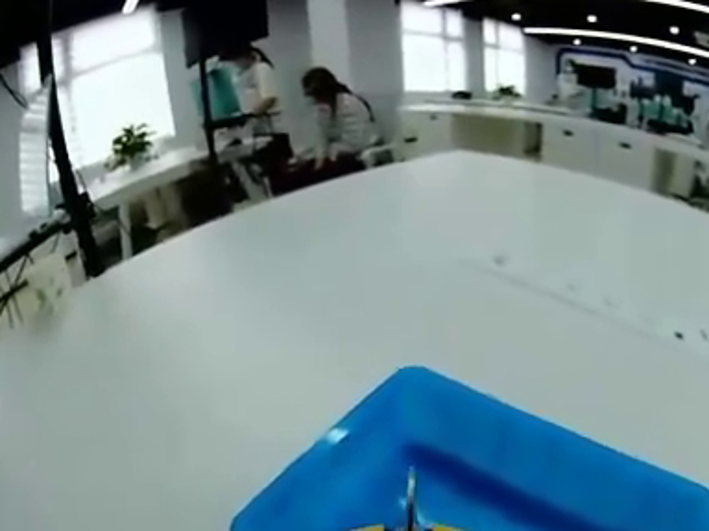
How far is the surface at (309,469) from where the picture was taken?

145 millimetres

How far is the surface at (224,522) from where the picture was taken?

167 millimetres

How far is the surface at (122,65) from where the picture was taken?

3205 millimetres

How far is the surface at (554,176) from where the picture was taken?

748 millimetres

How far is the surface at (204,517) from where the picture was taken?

171 millimetres

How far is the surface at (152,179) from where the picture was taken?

1785 millimetres

